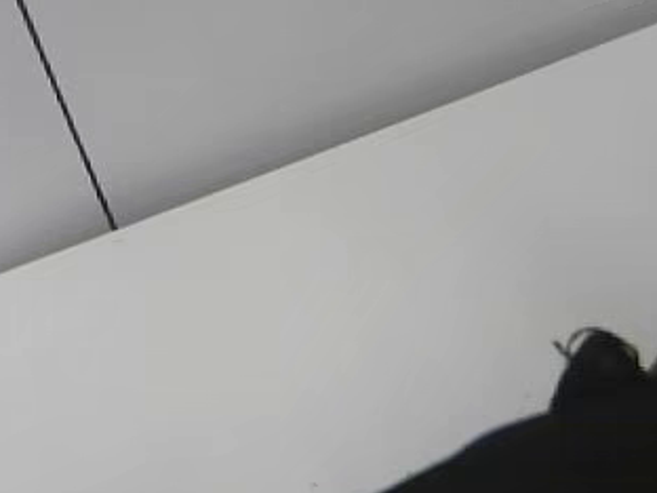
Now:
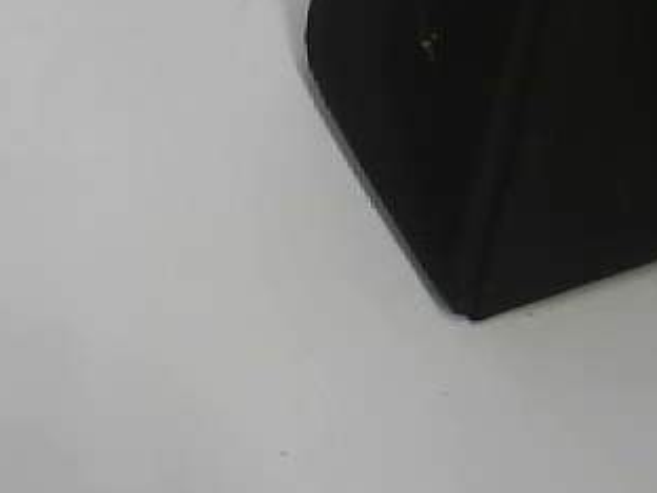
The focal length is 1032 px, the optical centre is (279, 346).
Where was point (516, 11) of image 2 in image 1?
out of view
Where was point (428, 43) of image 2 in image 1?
out of view
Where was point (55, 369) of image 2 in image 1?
out of view
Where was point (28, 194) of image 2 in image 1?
out of view
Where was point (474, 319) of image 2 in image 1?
out of view
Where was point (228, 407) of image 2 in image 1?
out of view
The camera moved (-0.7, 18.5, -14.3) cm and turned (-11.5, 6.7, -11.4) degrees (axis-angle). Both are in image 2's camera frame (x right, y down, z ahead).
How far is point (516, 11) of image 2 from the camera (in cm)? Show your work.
Same point in image 1: out of view, so can't triangulate
Depth by eye ≈ 31.0 cm
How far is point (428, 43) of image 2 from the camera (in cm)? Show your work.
Same point in image 1: out of view, so can't triangulate
Depth by eye ≈ 35.5 cm
